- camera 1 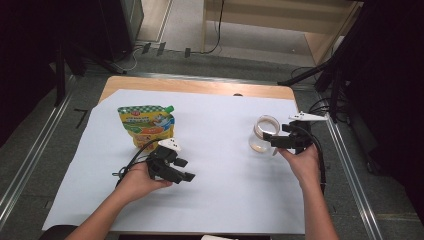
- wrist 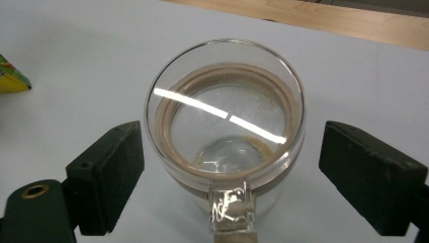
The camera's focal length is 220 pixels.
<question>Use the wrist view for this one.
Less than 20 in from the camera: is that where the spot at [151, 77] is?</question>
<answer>yep</answer>
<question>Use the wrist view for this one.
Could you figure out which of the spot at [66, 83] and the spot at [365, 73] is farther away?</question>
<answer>The spot at [66, 83] is the farther one.</answer>
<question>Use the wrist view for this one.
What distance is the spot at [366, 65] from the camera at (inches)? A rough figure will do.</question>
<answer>The camera is 9 in from the spot at [366, 65].</answer>
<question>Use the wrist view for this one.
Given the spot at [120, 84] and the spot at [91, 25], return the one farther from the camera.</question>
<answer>the spot at [91, 25]</answer>
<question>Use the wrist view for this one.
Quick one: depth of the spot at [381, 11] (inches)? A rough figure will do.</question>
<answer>About 13 in.</answer>
